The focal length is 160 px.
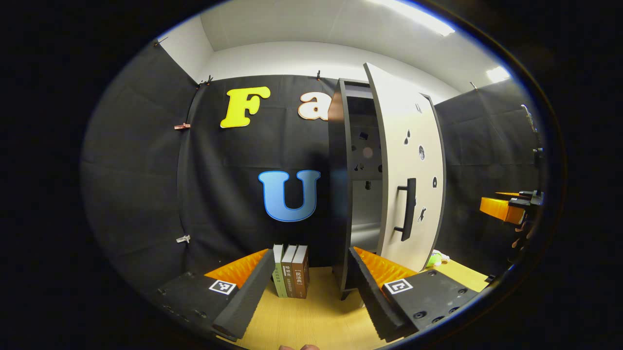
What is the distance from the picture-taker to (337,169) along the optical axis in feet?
1.760

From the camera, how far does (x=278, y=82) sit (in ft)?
2.665

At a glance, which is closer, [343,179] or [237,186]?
[343,179]

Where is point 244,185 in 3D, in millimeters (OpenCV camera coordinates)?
(-351, 51, 772)

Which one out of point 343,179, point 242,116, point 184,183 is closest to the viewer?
point 343,179

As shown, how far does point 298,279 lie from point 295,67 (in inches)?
54.41

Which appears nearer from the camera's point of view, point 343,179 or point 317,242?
point 343,179

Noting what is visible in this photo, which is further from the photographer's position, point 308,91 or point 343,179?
point 308,91

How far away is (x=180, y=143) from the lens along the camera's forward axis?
0.617m

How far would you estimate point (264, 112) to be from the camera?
0.800 metres

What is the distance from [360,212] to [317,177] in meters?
0.309

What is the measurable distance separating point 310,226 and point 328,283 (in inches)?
14.97

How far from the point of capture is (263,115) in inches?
31.47

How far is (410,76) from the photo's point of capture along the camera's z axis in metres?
0.908

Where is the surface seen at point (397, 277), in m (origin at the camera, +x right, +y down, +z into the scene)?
(0.066, 0.086, 0.080)

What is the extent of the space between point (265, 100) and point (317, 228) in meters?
0.900

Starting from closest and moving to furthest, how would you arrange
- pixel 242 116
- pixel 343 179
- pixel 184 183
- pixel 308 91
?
pixel 343 179
pixel 184 183
pixel 242 116
pixel 308 91

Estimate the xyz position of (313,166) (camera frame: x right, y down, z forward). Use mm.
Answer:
(16, -64, 832)

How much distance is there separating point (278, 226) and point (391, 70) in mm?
1633

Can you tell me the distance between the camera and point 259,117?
0.791m

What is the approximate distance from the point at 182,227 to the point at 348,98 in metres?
1.042

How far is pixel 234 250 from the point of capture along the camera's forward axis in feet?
2.458

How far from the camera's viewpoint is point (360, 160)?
733 millimetres
